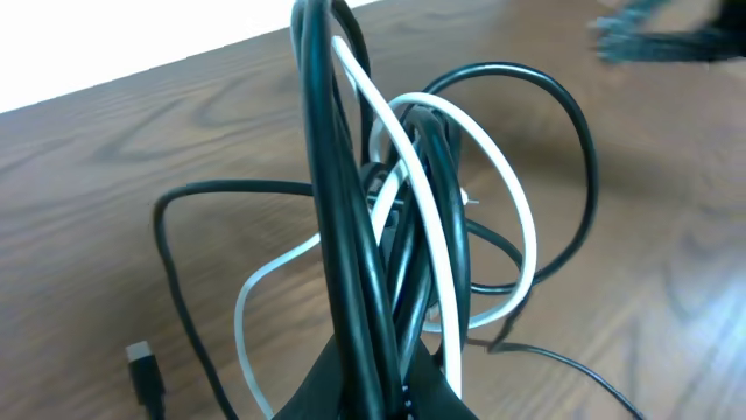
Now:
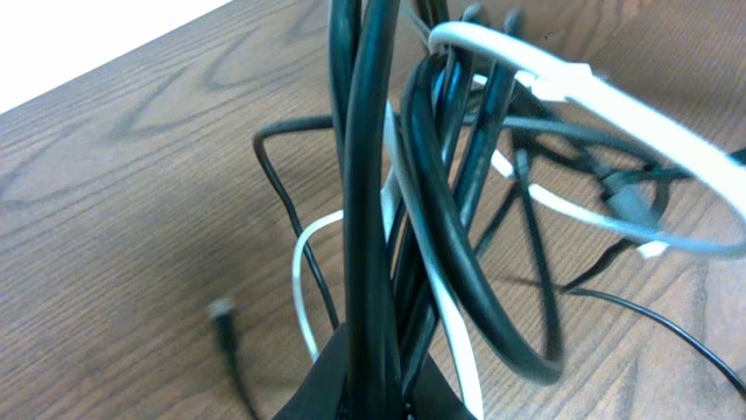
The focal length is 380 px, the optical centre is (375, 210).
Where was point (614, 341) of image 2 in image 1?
[559, 396]
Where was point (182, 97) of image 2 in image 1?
[172, 129]
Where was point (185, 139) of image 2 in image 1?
[172, 170]
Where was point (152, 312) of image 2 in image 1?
[119, 342]
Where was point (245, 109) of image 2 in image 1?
[234, 148]
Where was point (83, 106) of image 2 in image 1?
[67, 125]
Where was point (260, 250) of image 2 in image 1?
[238, 287]
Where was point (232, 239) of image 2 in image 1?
[210, 274]
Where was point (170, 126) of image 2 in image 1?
[157, 156]
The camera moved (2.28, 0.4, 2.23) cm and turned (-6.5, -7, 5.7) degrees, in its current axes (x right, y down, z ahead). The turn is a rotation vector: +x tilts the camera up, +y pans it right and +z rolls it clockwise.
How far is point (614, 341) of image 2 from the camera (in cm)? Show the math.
Match in image 1: (559, 396)
Lens distortion: small
Corrected for the turn = (559, 396) rotated by (6.5, 7, -5.7) degrees = (626, 335)
Shift in x = 626 − 614 = 12 px
Pixels from centre = 626 − 375 = 251 px
Depth = (focal length × move right − pixels from centre × move ahead) / shift = (380 × 2.28 − 251 × 2.23) / 12 = (866.4 − 559.73) / 12 = 306.67 / 12 = 25.6 cm
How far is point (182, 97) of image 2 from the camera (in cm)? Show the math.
Match in image 1: (172, 129)
Lens distortion: small
Corrected for the turn = (172, 129) rotated by (6.5, 7, -5.7) degrees = (215, 107)
Shift in x = 215 − 182 = 33 px
Pixels from centre = 215 − 375 = -160 px
Depth = (focal length × move right − pixels from centre × move ahead) / shift = (380 × 2.28 − (-160) × 2.23) / 33 = (866.4 − (-356.8)) / 33 = 1223.2 / 33 = 37.1 cm
